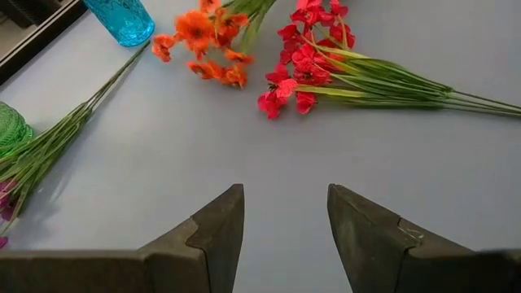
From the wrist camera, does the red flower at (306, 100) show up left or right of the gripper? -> Right.
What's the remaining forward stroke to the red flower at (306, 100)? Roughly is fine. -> About 18 centimetres.
